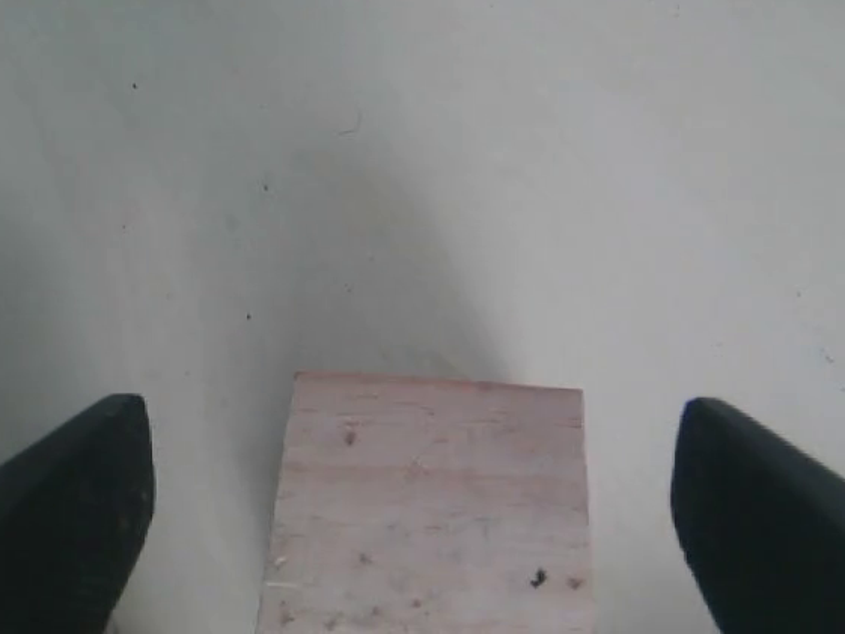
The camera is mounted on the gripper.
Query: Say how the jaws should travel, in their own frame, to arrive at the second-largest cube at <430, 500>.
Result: Right 0.004 m, then down 0.023 m, then forward 0.013 m
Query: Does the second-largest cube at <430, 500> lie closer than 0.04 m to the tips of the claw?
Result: Yes
